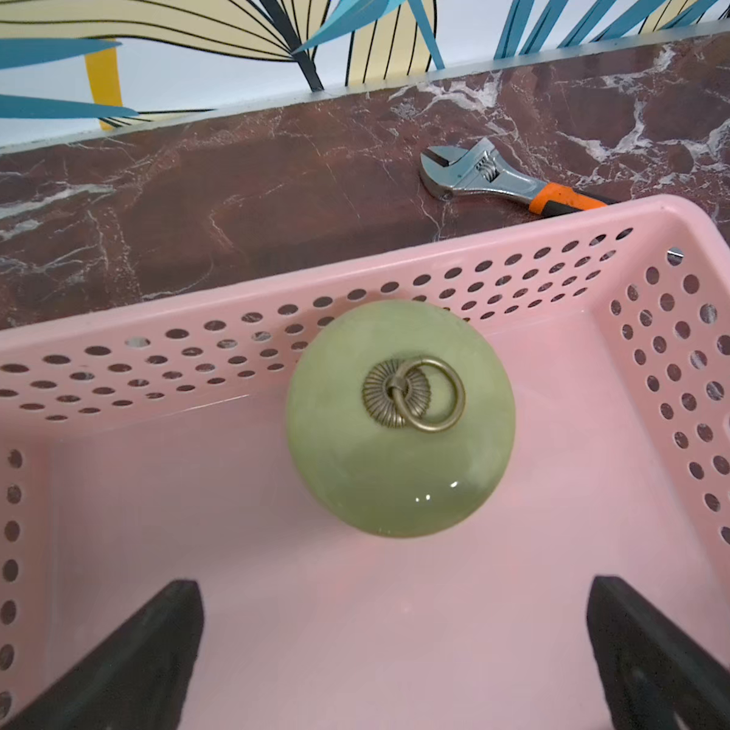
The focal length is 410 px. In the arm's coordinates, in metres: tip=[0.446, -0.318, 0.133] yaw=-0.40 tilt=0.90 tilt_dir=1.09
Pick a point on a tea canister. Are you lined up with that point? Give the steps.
Tea canister: at (380, 481)
Where the gripper would land if lowered straight down: (370, 576)
Offset right in the picture ≈ -0.002 m
Offset up in the picture ≈ 0.027 m
Picture right, in the arm's axes = (cos(yaw), sin(yaw)) = (cos(-0.40), sin(-0.40)) = (0.921, -0.389)
Picture up, in the arm's axes = (-sin(yaw), cos(yaw)) = (0.389, 0.921)
Move = offset right × picture right + offset up × picture up = -0.002 × (0.921, -0.389) + 0.027 × (0.389, 0.921) = (0.009, 0.026) m
Target = tip + move = (0.446, -0.318) + (0.009, 0.026) = (0.455, -0.292) m
Distance to move = √(0.009² + 0.026²) = 0.028 m
Lined up (within 0.02 m)? 0.028 ≥ 0.02, so no
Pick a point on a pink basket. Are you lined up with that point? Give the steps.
Pink basket: at (190, 353)
Where the gripper would land if lowered straight down: (370, 576)
Offset right in the picture ≈ -0.083 m
Offset up in the picture ≈ 0.083 m
Picture right, in the arm's axes = (cos(yaw), sin(yaw)) = (cos(-0.40), sin(-0.40)) = (0.921, -0.389)
Picture up, in the arm's axes = (-sin(yaw), cos(yaw)) = (0.389, 0.921)
Move = offset right × picture right + offset up × picture up = -0.083 × (0.921, -0.389) + 0.083 × (0.389, 0.921) = (-0.044, 0.109) m
Target = tip + move = (0.446, -0.318) + (-0.044, 0.109) = (0.402, -0.209) m
Distance to move = √((-0.044)² + 0.109²) = 0.118 m
Lined up (within 0.02 m)? 0.118 ≥ 0.02, so no
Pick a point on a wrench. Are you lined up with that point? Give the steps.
Wrench: at (494, 177)
Where the gripper would land if lowered straight down: (370, 576)
Offset right in the picture ≈ 0.080 m
Offset up in the picture ≈ 0.236 m
Picture right, in the arm's axes = (cos(yaw), sin(yaw)) = (cos(-0.40), sin(-0.40)) = (0.921, -0.389)
Picture up, in the arm's axes = (-sin(yaw), cos(yaw)) = (0.389, 0.921)
Move = offset right × picture right + offset up × picture up = 0.080 × (0.921, -0.389) + 0.236 × (0.389, 0.921) = (0.165, 0.186) m
Target = tip + move = (0.446, -0.318) + (0.165, 0.186) = (0.611, -0.132) m
Distance to move = √(0.165² + 0.186²) = 0.249 m
Lined up (within 0.02 m)? 0.249 ≥ 0.02, so no
